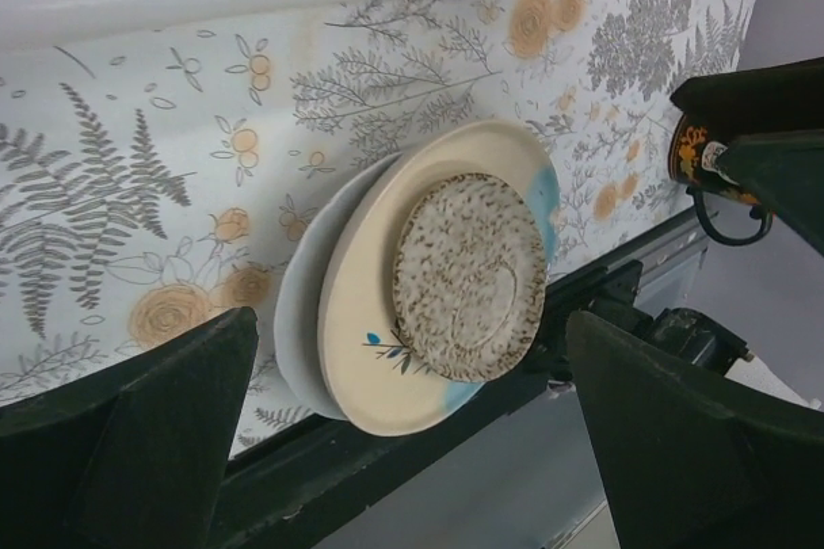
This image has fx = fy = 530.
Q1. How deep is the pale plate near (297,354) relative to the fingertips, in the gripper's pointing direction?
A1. approximately 61 mm

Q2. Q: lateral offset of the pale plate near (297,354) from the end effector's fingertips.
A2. left: 63 mm

